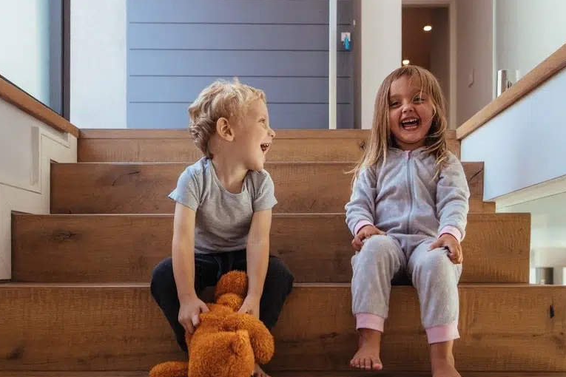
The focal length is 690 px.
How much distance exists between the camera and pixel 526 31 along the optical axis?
254 cm

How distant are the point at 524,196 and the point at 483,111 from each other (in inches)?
12.3

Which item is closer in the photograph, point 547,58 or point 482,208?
point 547,58

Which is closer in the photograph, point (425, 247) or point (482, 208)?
point (425, 247)

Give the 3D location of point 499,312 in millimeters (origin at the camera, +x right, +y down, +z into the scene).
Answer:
(436, 249, 1468)

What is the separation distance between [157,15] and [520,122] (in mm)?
2342

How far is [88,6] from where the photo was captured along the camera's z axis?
3.72 meters

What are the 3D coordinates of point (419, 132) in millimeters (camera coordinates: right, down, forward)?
(331, -138, 1727)

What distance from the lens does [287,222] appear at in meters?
1.70

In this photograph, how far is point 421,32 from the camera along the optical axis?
7104mm

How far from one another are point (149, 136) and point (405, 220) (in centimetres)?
104

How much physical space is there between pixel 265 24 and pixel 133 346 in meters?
2.65

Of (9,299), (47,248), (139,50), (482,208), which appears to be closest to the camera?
(9,299)

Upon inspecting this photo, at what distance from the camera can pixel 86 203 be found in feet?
6.58

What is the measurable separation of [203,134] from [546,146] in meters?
0.83

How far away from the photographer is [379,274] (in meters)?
1.41

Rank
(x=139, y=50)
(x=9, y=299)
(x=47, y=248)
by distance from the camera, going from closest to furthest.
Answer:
(x=9, y=299) → (x=47, y=248) → (x=139, y=50)

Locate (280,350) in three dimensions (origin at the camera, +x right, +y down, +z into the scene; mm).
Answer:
(-7, 328, 1429)

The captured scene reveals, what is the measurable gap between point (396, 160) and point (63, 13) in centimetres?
131

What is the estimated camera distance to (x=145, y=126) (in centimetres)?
372

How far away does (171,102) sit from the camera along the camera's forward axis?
3700 millimetres

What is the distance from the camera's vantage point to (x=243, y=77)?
148 inches

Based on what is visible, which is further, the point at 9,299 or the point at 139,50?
the point at 139,50
